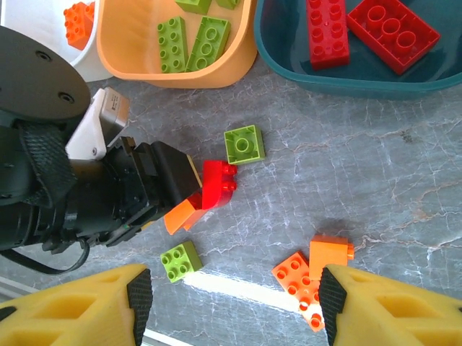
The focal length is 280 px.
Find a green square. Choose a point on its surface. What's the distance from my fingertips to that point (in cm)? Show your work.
Where the fingertips would meet: pixel (235, 276), depth ≈ 9.3 cm
Green square: pixel (244, 140), depth ≈ 26.8 cm
Ahead = object depth - fingertip depth = 26.8 - 9.3 = 17.5 cm
Right of the fingertips ≈ 0.9 cm
Down from the fingertips ≈ -6.3 cm
Distance = sqrt(ahead^2 + right^2 + down^2) = sqrt(17.5^2 + 0.9^2 + (-6.3)^2) = 18.6 cm
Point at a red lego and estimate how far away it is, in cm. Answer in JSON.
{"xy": [392, 30], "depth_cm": 22.2}
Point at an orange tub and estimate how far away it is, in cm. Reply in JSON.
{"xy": [127, 23], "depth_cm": 30.7}
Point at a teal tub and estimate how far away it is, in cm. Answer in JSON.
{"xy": [281, 27], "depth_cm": 25.5}
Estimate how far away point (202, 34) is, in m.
0.298
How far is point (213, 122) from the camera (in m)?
0.302
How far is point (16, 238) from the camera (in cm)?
15.5
